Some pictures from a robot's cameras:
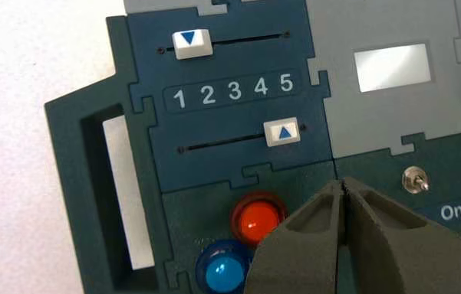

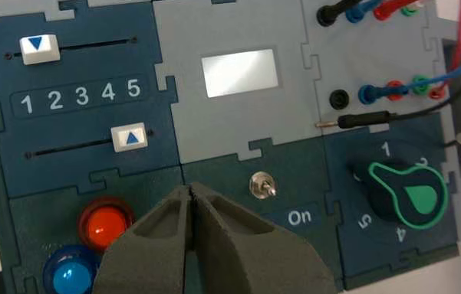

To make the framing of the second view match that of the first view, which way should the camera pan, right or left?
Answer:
Left.
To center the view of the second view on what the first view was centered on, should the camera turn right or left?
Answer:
Left.
